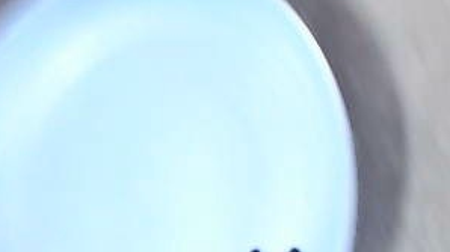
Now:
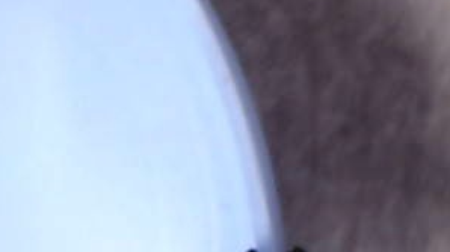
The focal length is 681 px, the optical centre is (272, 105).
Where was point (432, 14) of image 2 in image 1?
[401, 100]
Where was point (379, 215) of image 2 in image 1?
[376, 222]
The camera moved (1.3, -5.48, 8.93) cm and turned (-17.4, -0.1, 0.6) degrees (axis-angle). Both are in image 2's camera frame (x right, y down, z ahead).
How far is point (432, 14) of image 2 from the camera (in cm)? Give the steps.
Match in image 1: (401, 100)
Lens distortion: small
With the camera's turn undone = (401, 100) rotated by (17.4, 0.1, -0.6) degrees = (408, -115)
Shift in y = -115 - 14 = -129 px
Pixels from centre = -115 - 105 = -220 px
Depth = (focal length * move down - pixels from centre * move ahead) / shift = (681 * (-5.48) - (-220) * 8.93) / (-129) = (-3731.88 - (-1964.6)) / (-129) = -1767.28 / (-129) = 13.7 cm
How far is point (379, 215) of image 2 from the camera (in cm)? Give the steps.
Match in image 1: (376, 222)
Lens distortion: small
With the camera's turn undone = (376, 222) rotated by (17.4, 0.1, -0.6) degrees = (377, 12)
Shift in y = 12 - 215 = -203 px
Pixels from centre = 12 - 105 = -93 px
Depth = (focal length * move down - pixels from centre * move ahead) / shift = (681 * (-5.48) - (-93) * 8.93) / (-203) = (-3731.88 - (-830.49)) / (-203) = -2901.39 / (-203) = 14.3 cm
